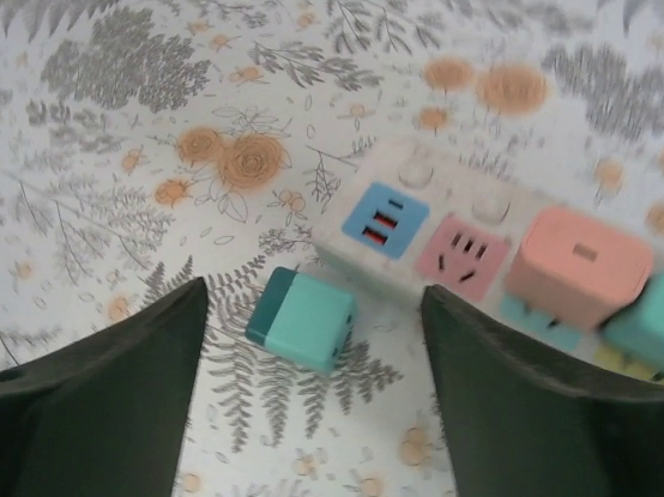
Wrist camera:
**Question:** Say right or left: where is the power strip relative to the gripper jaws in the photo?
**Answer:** right

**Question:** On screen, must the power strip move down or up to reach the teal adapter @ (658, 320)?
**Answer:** down

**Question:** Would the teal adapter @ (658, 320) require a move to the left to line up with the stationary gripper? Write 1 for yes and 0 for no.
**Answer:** 1

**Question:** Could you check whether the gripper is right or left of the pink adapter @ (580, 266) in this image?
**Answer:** left

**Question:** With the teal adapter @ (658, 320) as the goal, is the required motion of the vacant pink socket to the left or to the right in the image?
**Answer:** right

